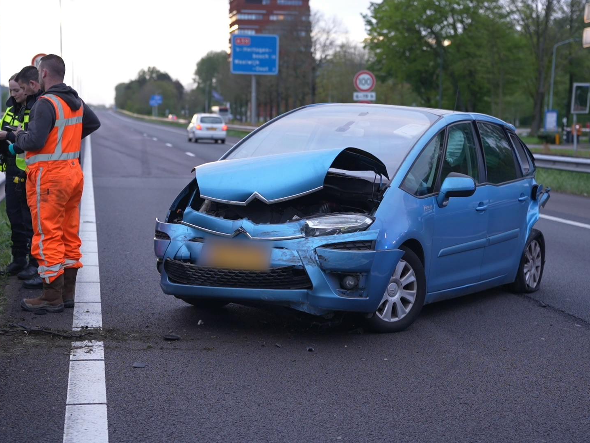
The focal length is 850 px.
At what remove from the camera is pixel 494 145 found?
709 centimetres

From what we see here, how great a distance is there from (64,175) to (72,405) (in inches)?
88.9

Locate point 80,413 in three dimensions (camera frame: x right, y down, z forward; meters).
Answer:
(-1.02, 0.91, 4.01)

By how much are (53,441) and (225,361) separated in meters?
1.52

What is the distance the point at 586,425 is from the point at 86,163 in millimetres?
21631

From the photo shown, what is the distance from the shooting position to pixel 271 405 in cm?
426

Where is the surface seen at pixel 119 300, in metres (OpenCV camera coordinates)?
(-1.35, 0.61, 6.52)

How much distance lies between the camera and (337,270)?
17.3ft

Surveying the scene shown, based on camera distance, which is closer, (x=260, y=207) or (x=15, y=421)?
(x=15, y=421)

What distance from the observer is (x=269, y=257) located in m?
5.31

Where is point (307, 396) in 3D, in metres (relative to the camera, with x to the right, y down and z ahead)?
(0.06, 0.91, 4.43)

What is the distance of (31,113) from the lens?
5958 mm

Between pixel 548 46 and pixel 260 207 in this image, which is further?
pixel 548 46

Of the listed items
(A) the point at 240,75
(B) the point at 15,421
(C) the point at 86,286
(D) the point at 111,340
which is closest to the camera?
(B) the point at 15,421

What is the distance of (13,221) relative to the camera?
7.26m

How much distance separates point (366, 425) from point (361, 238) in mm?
1570

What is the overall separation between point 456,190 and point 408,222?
56 centimetres

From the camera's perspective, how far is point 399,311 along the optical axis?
5820 millimetres

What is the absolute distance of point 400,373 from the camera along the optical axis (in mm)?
4912

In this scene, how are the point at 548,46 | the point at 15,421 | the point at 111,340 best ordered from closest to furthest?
the point at 15,421 < the point at 111,340 < the point at 548,46

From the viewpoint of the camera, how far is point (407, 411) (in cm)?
425

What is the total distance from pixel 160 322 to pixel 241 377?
135 cm

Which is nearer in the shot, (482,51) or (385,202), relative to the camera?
(385,202)
